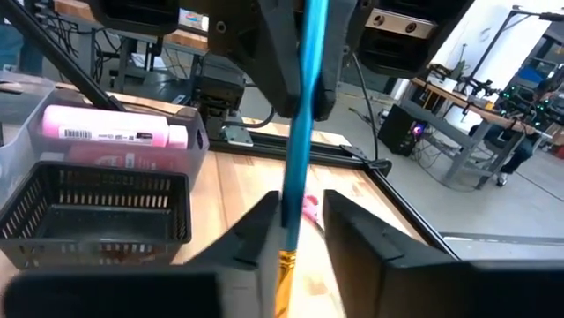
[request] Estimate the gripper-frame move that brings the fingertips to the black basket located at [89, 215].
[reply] 22.8 centimetres left, 12.1 centimetres down, 18.3 centimetres forward
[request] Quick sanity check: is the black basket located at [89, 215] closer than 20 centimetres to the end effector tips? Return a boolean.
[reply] false
